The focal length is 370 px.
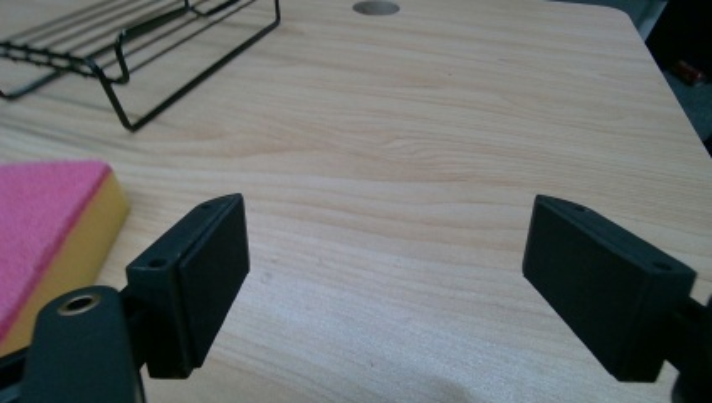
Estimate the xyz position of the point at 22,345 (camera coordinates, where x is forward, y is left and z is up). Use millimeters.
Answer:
(112, 103, -44)

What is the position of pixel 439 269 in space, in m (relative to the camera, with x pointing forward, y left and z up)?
(0.156, -0.036, -0.029)

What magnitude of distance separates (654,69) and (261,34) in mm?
331

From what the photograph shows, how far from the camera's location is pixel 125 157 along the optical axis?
0.207 meters

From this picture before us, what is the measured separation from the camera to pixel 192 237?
7.3 cm

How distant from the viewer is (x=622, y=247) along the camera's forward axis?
7.0 cm

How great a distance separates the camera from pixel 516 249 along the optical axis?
165 mm

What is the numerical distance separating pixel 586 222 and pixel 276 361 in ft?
0.348

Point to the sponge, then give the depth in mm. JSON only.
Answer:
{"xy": [46, 227], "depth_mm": 132}

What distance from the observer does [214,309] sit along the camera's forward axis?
0.077 m

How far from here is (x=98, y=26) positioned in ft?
1.141

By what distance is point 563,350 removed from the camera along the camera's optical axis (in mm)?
133

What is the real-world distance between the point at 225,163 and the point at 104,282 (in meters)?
0.083

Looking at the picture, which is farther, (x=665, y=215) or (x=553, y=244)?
(x=665, y=215)

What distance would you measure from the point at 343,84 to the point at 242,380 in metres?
0.208

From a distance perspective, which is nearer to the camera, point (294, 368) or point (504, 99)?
point (294, 368)

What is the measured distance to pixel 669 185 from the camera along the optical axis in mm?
197

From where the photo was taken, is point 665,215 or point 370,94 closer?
point 665,215

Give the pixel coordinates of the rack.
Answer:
[126, 51]
